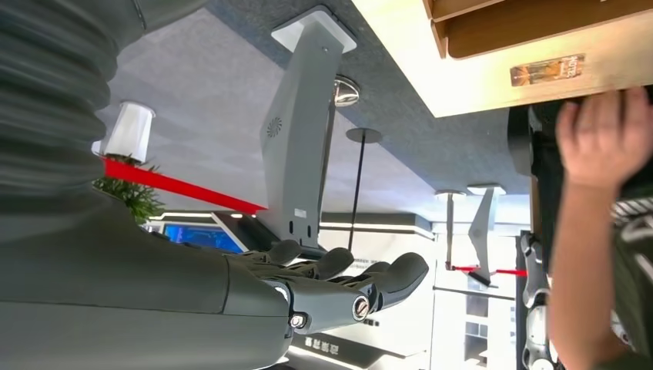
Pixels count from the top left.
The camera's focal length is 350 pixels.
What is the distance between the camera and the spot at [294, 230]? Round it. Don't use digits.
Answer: one hundred twenty-six centimetres
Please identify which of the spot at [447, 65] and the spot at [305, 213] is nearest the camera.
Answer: the spot at [447, 65]
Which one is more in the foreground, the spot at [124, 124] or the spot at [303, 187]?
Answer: the spot at [303, 187]
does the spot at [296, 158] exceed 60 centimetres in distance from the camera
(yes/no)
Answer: yes
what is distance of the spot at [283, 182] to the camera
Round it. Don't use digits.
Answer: one hundred twenty-seven centimetres
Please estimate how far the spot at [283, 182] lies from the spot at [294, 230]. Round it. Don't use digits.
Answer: eighteen centimetres
